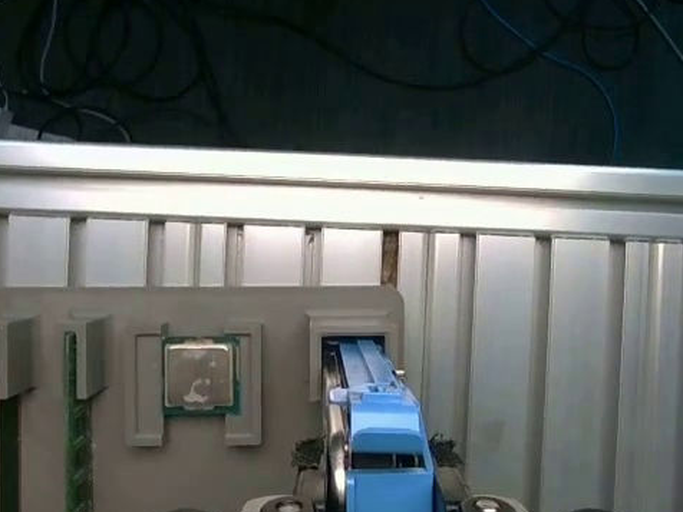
depth order the disk located at (385, 489) vs pixel (89, 258) - farther = Pixel (89, 258)
distance camera to pixel (408, 423) = 139 mm
pixel (187, 91) depth beyond pixel (177, 171) = 818 mm
lens-to-pixel (256, 33) distance = 1100 mm
pixel (66, 395) depth = 254 mm
lens-to-pixel (610, 93) distance = 1123 mm
